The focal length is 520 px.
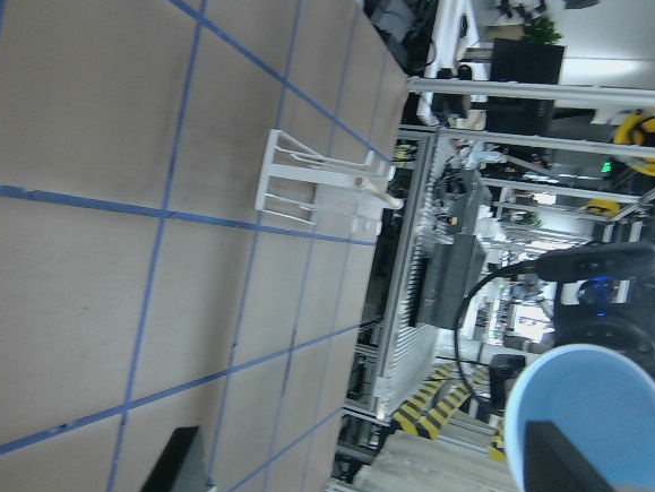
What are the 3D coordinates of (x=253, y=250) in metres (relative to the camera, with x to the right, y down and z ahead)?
(-0.128, 0.008, 0.914)

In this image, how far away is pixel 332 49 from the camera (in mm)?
1030

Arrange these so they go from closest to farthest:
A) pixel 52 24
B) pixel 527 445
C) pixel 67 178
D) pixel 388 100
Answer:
pixel 527 445 → pixel 52 24 → pixel 67 178 → pixel 388 100

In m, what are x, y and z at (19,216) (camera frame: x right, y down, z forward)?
(-0.298, -0.029, 0.503)

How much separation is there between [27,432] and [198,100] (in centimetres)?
45.1

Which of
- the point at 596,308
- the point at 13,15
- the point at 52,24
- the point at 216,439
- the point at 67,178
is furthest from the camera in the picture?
the point at 216,439

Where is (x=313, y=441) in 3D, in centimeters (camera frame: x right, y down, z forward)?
(-3.3, 47.8, 128.1)

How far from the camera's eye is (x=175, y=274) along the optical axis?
29.10 inches

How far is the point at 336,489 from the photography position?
4.914 feet

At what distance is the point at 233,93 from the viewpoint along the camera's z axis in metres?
0.772

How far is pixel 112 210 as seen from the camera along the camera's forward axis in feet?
2.000

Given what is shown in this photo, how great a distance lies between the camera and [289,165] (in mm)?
903

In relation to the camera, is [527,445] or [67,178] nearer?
[527,445]

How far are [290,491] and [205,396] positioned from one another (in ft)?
1.555

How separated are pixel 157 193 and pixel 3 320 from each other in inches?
9.24

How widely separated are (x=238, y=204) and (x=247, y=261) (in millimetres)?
114

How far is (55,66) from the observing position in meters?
0.506

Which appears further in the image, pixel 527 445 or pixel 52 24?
pixel 52 24

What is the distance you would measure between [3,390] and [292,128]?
2.037 feet

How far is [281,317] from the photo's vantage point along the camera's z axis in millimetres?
1042

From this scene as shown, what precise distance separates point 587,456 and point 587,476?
19.6cm

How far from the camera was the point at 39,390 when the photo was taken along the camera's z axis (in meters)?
0.569

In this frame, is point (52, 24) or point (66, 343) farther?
point (66, 343)
